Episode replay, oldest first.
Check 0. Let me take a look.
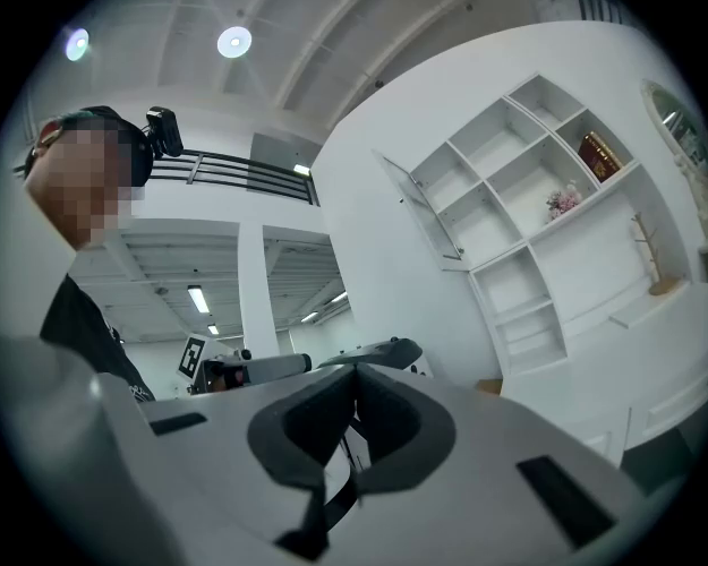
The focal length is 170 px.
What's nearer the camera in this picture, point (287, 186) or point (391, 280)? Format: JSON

{"estimate": "point (391, 280)"}

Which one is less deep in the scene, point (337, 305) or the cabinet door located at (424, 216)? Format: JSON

{"estimate": "cabinet door located at (424, 216)"}

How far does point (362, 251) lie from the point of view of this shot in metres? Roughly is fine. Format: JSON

{"estimate_m": 1.5}

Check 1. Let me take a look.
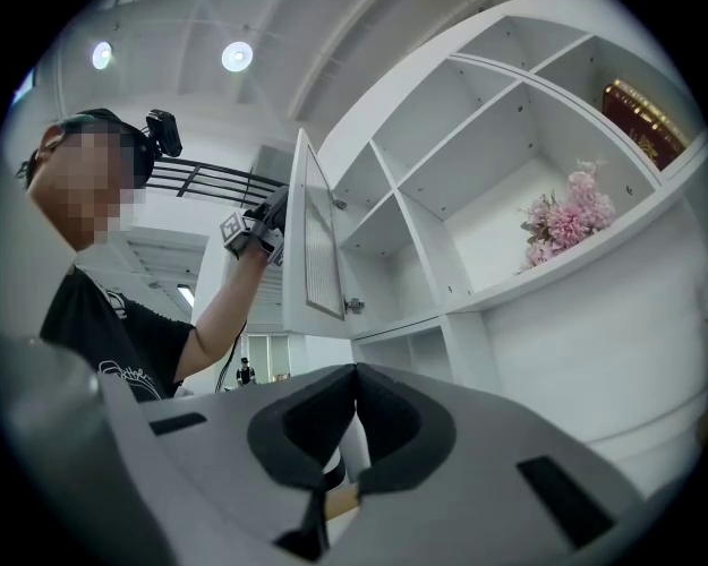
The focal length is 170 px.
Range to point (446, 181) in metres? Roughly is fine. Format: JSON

{"estimate_m": 0.4}

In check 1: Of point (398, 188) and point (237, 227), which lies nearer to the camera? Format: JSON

{"estimate": "point (237, 227)"}

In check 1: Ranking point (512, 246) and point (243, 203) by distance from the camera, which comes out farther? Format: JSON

{"estimate": "point (243, 203)"}

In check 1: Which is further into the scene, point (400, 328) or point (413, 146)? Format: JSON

{"estimate": "point (413, 146)"}

